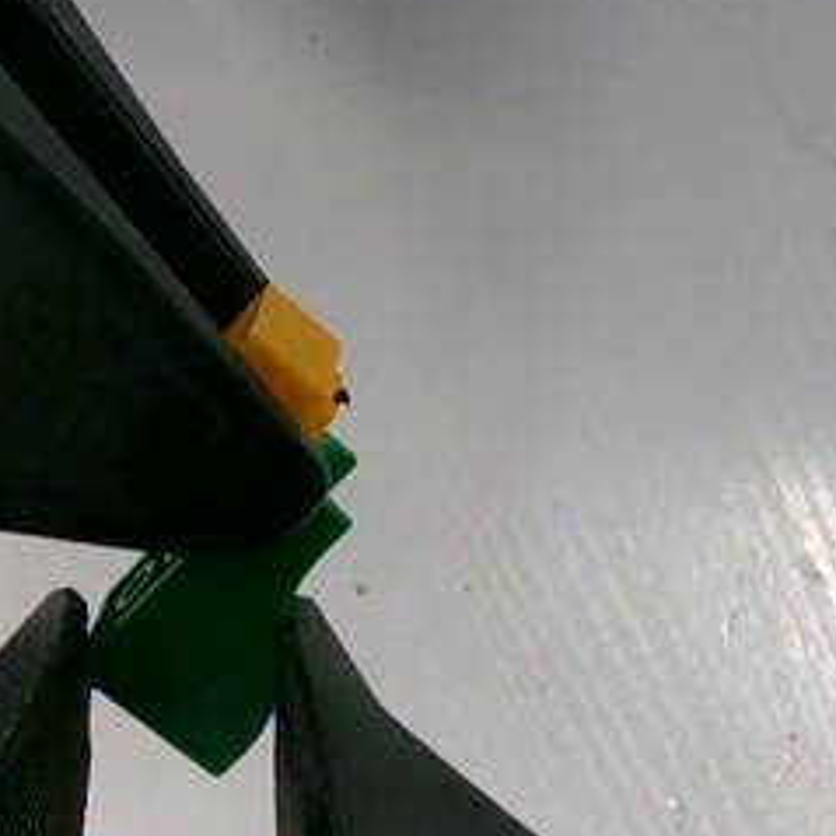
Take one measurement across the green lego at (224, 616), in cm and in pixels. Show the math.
Physical span ≈ 1.7 cm
Endpoints: (127, 575), (278, 639)
Apparent span = √((278 - 127)² + (639 - 575)²) = 164 px
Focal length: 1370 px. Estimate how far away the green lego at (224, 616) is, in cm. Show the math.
Depth = focal length · physical span / apparent span = 1370 · 1.7 / 164 = 14.2 cm
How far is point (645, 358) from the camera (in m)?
0.249
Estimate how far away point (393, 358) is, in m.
0.270
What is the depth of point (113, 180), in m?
0.140
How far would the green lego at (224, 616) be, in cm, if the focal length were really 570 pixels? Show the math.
Depth = focal length · physical span / apparent span = 570 · 1.7 / 164 = 5.9 cm
